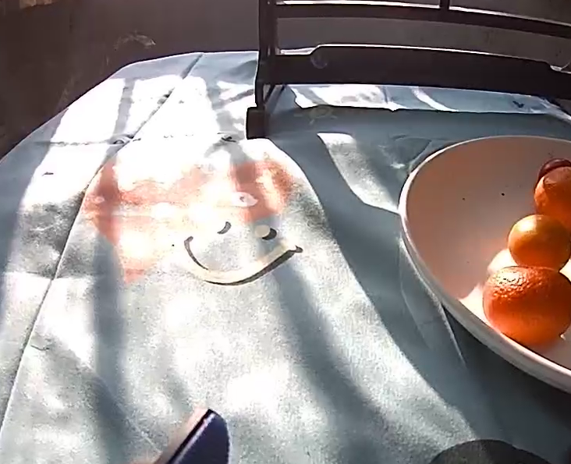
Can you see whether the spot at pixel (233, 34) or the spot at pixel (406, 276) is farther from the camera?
Looking at the spot at pixel (233, 34) and the spot at pixel (406, 276), the one further back is the spot at pixel (233, 34).
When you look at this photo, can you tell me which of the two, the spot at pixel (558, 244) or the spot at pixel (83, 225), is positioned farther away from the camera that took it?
Between the spot at pixel (558, 244) and the spot at pixel (83, 225), the object deeper in the scene is the spot at pixel (83, 225).
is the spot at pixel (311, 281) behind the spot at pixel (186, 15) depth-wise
no
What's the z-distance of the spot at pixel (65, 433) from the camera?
The camera depth at the spot at pixel (65, 433) is 0.193 m.
